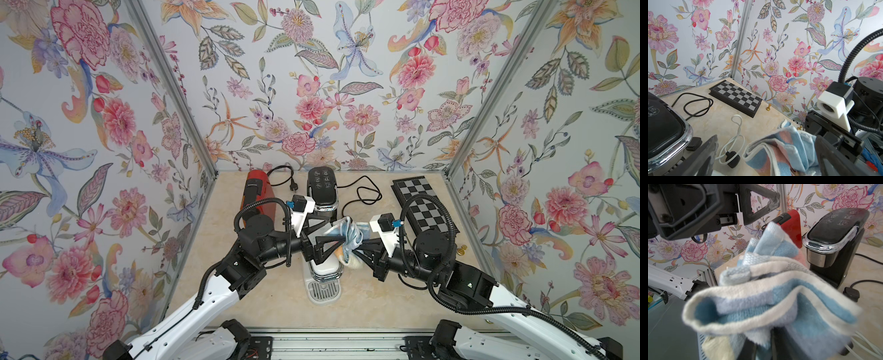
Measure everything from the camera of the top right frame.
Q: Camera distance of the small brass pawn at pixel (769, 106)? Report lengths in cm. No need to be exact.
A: It's about 70 cm away.
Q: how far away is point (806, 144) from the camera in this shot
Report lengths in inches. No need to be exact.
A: It's 5 in away.
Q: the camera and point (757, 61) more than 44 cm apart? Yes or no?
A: Yes.
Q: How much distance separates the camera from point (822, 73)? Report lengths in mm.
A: I'd estimate 624 mm.
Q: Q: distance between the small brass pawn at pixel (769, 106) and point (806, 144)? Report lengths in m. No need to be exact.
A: Best guess: 0.57 m.
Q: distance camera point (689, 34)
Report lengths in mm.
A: That's 492 mm.
